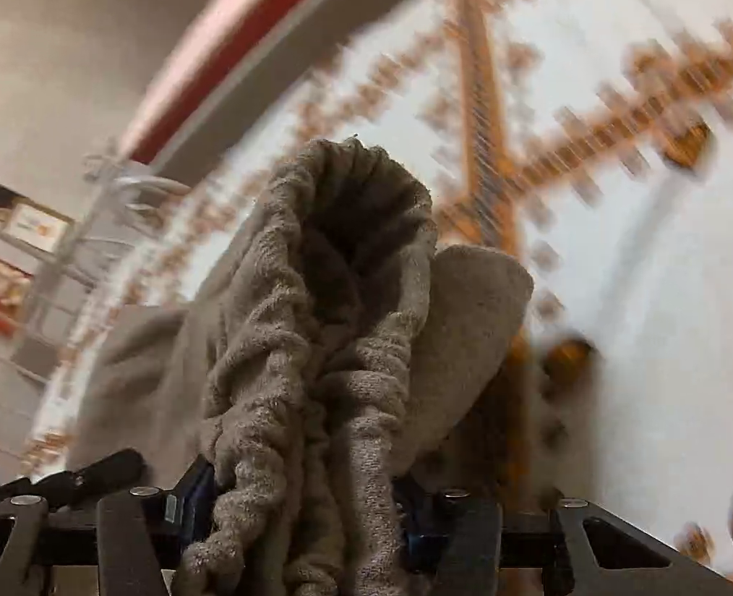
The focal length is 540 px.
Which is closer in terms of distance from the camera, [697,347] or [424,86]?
[697,347]

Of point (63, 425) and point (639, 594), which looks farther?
point (63, 425)

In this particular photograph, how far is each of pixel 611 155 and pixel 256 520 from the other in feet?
0.63

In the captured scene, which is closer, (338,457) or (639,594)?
(639,594)

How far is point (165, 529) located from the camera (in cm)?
8.8

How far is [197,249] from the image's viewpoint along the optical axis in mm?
533

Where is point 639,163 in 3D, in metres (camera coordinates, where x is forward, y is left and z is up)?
(0.189, -0.108, 0.054)

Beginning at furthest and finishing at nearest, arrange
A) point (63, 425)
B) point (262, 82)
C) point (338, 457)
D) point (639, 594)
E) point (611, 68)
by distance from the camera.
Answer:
point (262, 82), point (63, 425), point (611, 68), point (338, 457), point (639, 594)

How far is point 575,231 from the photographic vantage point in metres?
0.20

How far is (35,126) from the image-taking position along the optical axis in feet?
7.68

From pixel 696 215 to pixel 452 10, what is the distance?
296 mm

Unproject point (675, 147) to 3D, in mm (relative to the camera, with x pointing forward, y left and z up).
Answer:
(178, -120, 59)

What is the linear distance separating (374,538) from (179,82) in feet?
4.20

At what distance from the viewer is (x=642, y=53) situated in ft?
0.69

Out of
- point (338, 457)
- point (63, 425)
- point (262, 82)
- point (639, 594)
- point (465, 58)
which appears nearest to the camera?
point (639, 594)

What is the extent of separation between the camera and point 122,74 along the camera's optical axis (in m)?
2.85

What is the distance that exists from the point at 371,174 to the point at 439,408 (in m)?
0.06

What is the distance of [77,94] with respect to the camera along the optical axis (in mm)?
2585

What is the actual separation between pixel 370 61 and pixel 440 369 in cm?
38.9

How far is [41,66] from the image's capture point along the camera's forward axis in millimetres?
2461

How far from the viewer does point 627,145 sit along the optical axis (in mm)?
197

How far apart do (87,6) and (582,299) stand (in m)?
3.77

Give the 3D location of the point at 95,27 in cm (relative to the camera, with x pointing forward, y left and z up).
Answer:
(281.0, 165.7, 177.3)
